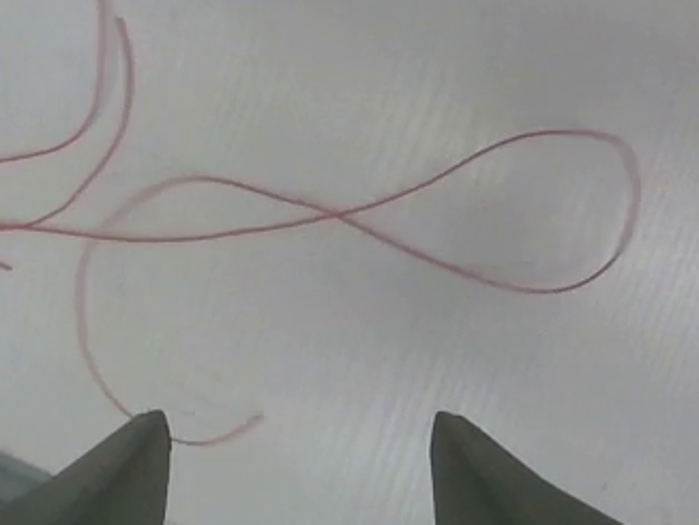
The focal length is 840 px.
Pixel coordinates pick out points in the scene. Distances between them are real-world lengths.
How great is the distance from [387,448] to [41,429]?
0.503ft

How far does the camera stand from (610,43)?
0.296 metres

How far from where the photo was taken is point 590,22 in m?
0.296

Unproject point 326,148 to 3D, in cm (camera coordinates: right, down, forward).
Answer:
(-0.9, -4.3, 31.8)

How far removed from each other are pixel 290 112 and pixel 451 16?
0.220ft

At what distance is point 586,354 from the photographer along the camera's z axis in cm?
30.9

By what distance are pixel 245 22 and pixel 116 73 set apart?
56 millimetres

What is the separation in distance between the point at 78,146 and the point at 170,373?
10.0cm

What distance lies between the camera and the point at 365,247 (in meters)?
0.320

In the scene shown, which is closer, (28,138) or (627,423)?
(627,423)

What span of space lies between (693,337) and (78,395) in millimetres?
246

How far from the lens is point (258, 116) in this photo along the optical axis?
1.055ft

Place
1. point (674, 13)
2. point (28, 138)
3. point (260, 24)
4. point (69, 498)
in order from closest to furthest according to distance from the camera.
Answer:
1. point (69, 498)
2. point (674, 13)
3. point (260, 24)
4. point (28, 138)

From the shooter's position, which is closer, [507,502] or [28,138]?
[507,502]

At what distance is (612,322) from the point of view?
12.03 inches

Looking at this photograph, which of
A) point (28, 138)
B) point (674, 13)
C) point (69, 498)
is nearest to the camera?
point (69, 498)

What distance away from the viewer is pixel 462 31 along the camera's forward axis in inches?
11.99

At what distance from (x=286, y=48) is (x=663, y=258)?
6.15 inches

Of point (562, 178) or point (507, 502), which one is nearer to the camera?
point (507, 502)

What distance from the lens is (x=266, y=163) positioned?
323 millimetres

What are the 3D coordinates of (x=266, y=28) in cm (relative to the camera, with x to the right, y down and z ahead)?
(-3.1, -8.7, 31.7)

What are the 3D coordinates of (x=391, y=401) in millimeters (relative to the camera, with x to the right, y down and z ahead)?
(17, 54, 326)

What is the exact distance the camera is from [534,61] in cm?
30.1
